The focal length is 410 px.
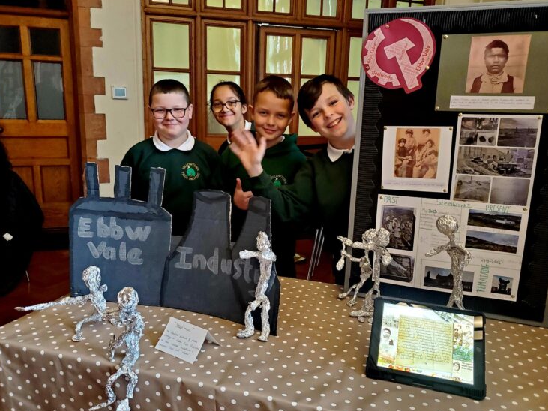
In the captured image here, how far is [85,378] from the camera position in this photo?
2.98 feet

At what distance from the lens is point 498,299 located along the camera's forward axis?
1091mm

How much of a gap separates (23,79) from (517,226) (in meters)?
3.81

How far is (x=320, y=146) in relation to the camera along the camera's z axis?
4.66ft

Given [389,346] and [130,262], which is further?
[130,262]

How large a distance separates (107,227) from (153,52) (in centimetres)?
270

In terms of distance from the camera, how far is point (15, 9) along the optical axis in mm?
3283

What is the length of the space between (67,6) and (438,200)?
3.50 metres

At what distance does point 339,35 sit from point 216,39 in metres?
1.14

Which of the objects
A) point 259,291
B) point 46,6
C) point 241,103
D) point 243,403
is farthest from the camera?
point 46,6

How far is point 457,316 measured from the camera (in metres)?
0.89

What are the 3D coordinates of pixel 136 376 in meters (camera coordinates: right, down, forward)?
(-0.29, 0.36, 0.86)

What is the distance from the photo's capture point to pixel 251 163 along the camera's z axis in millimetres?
1194

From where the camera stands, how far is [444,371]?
0.83 meters

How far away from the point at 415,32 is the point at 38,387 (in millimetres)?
1262

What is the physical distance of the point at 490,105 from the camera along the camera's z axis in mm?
1004

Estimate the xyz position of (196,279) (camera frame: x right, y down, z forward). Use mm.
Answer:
(-212, 201, 1109)

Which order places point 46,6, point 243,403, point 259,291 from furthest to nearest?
point 46,6, point 259,291, point 243,403

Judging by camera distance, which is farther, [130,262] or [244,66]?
[244,66]

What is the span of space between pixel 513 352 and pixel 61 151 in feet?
12.2

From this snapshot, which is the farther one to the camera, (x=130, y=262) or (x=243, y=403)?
(x=130, y=262)

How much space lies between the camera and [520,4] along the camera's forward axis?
3.15 ft

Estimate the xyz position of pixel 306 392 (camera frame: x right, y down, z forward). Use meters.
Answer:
(0.06, 0.37, 0.80)
